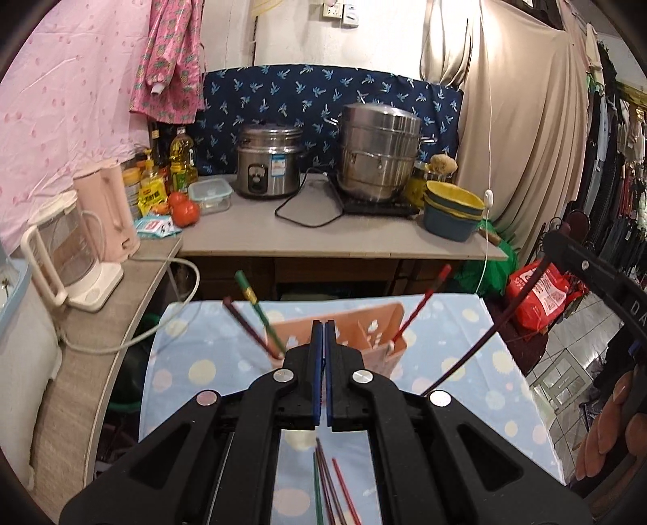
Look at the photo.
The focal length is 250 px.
Seen from the camera, the perforated pink plastic caddy at [364, 327] lies at a depth of 13.7 inches.
Comparing how far point [260, 249] and point [427, 191] are from the camera, the farther is point [427, 191].
Seen from the camera, point [212, 178] lies at a depth of 40.8 inches.
Along the camera's viewing axis, point [494, 316] is 34.9 inches out.
